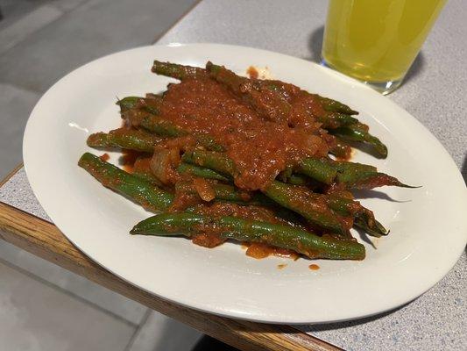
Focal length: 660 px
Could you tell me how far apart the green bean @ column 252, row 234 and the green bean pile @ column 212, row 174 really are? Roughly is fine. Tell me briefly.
4cm or so.

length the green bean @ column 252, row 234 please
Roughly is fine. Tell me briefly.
11cm end to end.

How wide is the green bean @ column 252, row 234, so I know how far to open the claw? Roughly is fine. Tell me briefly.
The green bean @ column 252, row 234: about 1cm.

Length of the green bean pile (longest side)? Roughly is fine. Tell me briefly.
Roughly 17cm at its longest.

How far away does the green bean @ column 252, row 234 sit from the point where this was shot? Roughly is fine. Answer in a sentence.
It's roughly 33cm from the lens.

